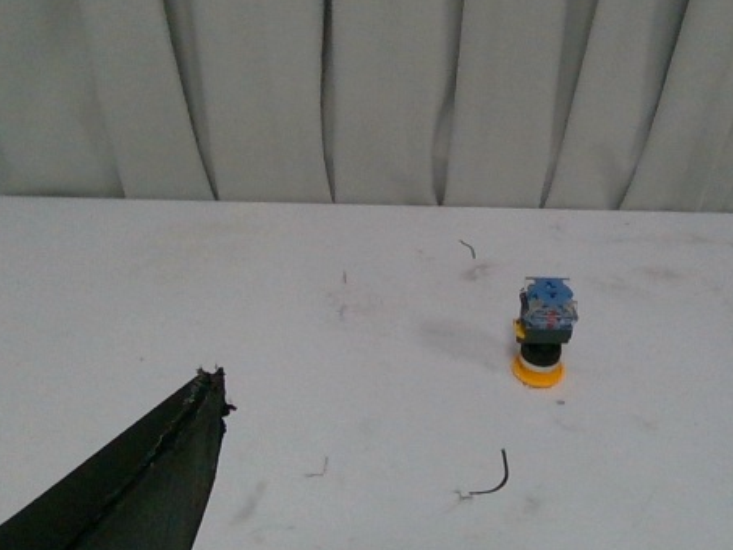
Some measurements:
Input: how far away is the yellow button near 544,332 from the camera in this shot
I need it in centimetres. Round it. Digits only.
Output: 44
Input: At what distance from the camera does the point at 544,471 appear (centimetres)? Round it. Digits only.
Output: 41
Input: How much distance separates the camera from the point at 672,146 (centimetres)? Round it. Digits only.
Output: 62
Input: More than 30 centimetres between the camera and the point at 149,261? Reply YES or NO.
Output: YES
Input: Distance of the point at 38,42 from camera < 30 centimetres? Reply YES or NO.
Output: NO
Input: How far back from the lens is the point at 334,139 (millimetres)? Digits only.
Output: 650
